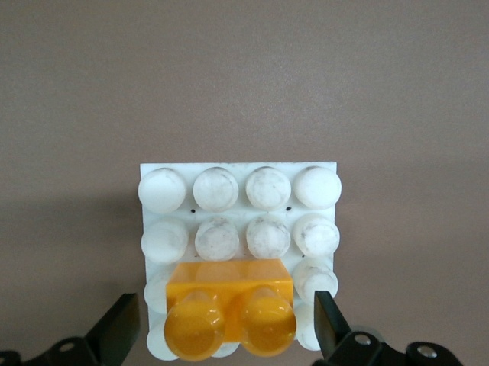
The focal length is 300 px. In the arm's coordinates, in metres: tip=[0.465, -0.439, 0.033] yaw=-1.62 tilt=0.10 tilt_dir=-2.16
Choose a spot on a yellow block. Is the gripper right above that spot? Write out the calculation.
Yellow block: pixel (230, 304)
Going straight down, the gripper lands at: (228, 298)
Error right in the picture: about 0.001 m
Error up in the picture: about 0.005 m, ignoring height (the point only appears below the landing spot because of the viewpoint)
Picture right, in the arm's axes = (cos(yaw), sin(yaw)) = (cos(-1.62), sin(-1.62)) = (-0.049, -0.999)
Picture up, in the arm's axes = (-sin(yaw), cos(yaw)) = (0.999, -0.049)
Move = error right * picture right + error up * picture up = 0.001 * (-0.049, -0.999) + 0.005 * (0.999, -0.049) = (0.005, -0.001) m
New position = tip + move = (0.465, -0.439) + (0.005, -0.001) = (0.470, -0.440) m
Length of the move = sqrt(0.005^2 + (-0.001)^2) = 0.005 m
Lined up (within 0.02 m)? 0.005 < 0.02, so yes
